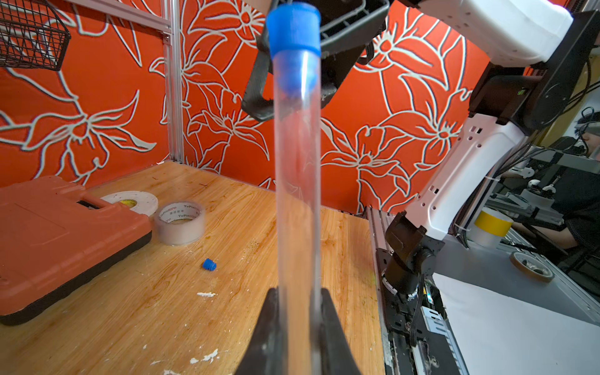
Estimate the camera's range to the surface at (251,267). 413 mm
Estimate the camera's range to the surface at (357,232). 590 mm
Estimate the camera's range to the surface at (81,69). 475 mm
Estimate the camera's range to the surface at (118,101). 569 mm
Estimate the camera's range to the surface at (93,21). 472 mm
